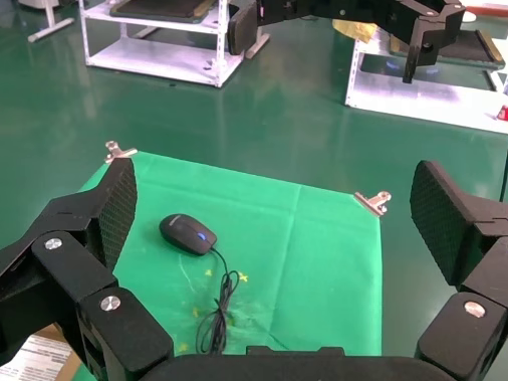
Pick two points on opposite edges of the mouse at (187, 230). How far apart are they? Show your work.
Real span: about 5.0 cm
Endpoints: (178, 247), (195, 219)
Apparent span = sqrt((195 - 178)^2 + (247 - 219)^2) = 33 px
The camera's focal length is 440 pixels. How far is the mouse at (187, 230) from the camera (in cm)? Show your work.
Depth = focal length * real span / apparent span = 440 * 5.0 / 33 = 66.7 cm
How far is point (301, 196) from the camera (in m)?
0.819
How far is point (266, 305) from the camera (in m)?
0.621
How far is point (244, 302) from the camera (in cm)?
62.4
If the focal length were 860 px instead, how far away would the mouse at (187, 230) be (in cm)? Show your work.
Depth = focal length * real span / apparent span = 860 * 5.0 / 33 = 130.3 cm
